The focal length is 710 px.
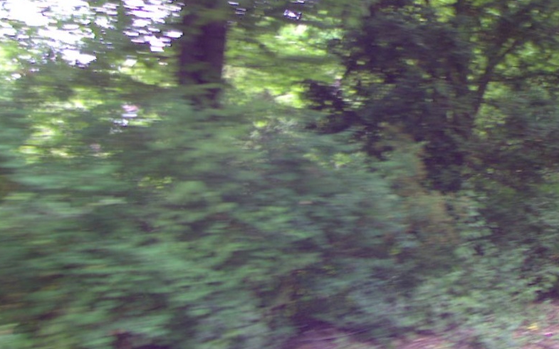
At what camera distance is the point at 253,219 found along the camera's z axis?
16.0ft

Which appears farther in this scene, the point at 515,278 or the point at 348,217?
the point at 515,278

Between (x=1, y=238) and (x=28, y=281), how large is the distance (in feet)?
1.82

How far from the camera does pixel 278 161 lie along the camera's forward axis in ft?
17.3

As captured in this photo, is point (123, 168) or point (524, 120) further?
point (524, 120)

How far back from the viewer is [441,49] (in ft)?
26.7

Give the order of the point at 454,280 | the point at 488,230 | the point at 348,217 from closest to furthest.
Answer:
the point at 348,217 < the point at 454,280 < the point at 488,230

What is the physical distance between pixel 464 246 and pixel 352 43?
2.59 meters

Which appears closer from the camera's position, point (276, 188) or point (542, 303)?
point (276, 188)

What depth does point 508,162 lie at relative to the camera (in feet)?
25.9

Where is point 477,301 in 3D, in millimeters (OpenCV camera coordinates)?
(1847, 1143, 6659)

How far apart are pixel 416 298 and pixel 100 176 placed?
315 cm

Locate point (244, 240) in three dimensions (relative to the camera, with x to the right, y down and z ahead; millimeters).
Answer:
(-245, 437, 4881)

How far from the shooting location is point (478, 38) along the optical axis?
862 cm

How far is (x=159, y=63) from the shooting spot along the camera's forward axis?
740cm

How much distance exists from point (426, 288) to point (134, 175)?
2.69m

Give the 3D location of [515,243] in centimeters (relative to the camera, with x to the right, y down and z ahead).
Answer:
(264, 75, 801)

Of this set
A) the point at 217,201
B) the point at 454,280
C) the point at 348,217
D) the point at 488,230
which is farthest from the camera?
the point at 488,230

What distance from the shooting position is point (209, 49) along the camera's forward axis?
6.85 metres

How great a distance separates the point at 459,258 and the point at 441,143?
1487 mm

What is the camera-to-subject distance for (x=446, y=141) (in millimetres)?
8222

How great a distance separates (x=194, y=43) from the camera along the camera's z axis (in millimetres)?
6994

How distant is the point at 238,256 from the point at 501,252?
4.19m
